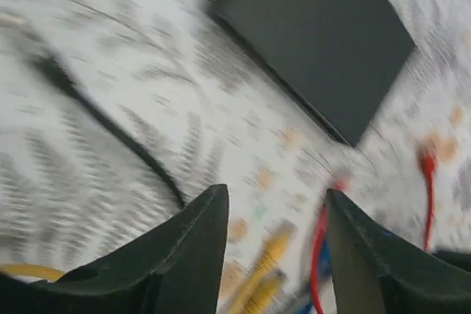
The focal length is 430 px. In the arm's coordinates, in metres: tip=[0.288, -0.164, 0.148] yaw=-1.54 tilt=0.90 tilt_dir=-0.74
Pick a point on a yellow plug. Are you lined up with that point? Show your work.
Yellow plug: pixel (263, 294)
Spot straight below the gripper: (127, 129)
Error right in the image: about 0.097 m
Error up in the image: about -0.152 m
Image right, in the arm's axes = (cos(yaw), sin(yaw)) = (cos(-1.54), sin(-1.54)) = (0.031, -1.000)
Image up, in the arm's axes = (-sin(yaw), cos(yaw)) = (1.000, 0.031)
Move = error right * image right + error up * image up = 0.097 * (0.031, -1.000) + (-0.152) * (1.000, 0.031) = (-0.149, -0.102) m
Goal = tip + move = (0.288, -0.164) + (-0.149, -0.102) = (0.139, -0.266) m
Distance to move = sqrt((-0.149)^2 + (-0.102)^2) = 0.181 m
Lined up (within 0.02 m)? 0.181 >= 0.02, so no
